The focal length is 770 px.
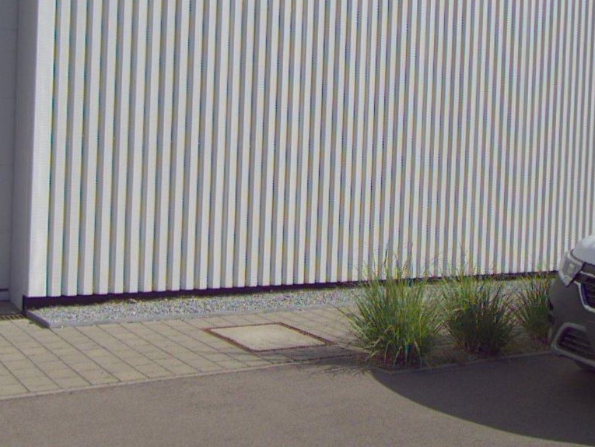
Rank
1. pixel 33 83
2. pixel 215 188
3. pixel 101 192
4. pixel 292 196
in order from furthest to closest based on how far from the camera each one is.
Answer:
pixel 292 196
pixel 215 188
pixel 101 192
pixel 33 83

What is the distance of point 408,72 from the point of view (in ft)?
29.7

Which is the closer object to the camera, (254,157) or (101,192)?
(101,192)

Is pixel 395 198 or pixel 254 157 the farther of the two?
pixel 395 198

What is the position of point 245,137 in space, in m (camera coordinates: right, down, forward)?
(-0.54, -0.84, 7.78)

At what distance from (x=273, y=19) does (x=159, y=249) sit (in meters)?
2.58

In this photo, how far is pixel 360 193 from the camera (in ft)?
28.7

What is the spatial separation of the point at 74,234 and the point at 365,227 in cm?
344

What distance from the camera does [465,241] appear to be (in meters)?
9.82

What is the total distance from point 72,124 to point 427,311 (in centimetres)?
341

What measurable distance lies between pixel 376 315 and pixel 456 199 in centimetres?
421

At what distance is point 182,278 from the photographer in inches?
293

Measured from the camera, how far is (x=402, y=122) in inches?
356

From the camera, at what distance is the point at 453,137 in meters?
9.55

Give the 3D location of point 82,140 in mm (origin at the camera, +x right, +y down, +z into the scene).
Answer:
(-1933, -712, 6738)

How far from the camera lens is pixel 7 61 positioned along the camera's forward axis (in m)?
6.90

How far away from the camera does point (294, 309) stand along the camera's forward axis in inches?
292

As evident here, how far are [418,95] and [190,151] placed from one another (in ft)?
10.3

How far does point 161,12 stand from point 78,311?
9.13 ft

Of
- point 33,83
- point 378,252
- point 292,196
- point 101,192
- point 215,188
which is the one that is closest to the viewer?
point 33,83

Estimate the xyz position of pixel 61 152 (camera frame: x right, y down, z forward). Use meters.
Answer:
(-2.11, -0.61, 6.67)

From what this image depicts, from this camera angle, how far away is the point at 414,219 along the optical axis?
9.28m

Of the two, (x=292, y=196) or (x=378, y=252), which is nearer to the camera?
(x=292, y=196)
